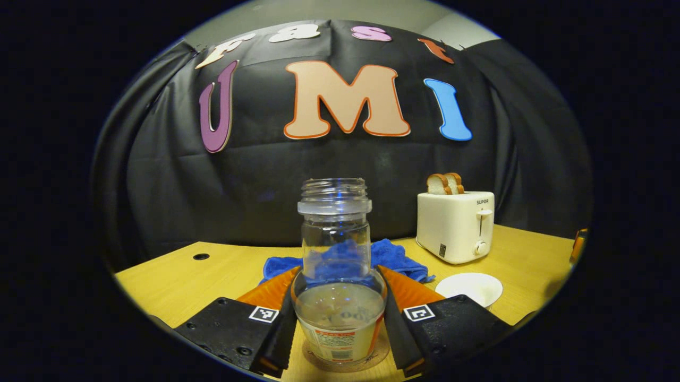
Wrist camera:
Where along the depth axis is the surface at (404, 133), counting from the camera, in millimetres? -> 431
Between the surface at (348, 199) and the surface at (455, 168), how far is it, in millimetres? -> 541
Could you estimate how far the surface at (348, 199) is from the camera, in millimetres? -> 87
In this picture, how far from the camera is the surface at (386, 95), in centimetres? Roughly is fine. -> 41
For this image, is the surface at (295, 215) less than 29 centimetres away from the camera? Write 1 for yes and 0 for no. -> 0
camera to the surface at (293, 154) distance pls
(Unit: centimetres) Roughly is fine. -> 42
